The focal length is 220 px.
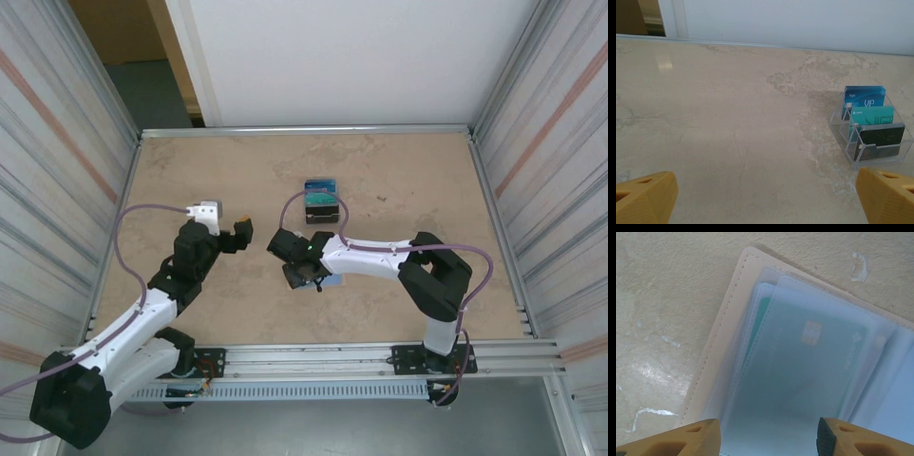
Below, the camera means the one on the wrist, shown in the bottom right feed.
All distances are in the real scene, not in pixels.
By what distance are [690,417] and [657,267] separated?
0.270 ft

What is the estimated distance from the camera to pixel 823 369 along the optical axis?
0.357 ft

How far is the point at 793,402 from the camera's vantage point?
111mm

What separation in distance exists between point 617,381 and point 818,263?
0.411 ft

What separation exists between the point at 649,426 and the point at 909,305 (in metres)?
0.157

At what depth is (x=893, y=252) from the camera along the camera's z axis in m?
0.110

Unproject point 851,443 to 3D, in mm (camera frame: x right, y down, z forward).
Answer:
(28, 32, 69)

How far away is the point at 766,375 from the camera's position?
11.0cm

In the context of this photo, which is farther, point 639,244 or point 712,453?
point 639,244

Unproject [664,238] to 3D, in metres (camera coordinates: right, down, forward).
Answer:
(-0.051, -0.053, 0.111)

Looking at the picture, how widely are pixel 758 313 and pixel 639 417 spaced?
0.090m

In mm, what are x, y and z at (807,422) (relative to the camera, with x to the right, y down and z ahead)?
(22, 41, 113)

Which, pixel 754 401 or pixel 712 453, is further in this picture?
pixel 754 401

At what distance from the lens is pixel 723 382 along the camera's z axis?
0.387 ft

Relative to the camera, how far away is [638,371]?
0.394 ft

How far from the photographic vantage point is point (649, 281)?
114 millimetres

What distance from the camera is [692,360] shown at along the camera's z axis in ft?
0.389

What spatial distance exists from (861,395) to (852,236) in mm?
81

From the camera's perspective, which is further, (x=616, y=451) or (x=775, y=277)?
(x=775, y=277)

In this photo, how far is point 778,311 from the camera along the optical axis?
0.348 ft

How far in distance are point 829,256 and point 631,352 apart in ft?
0.380
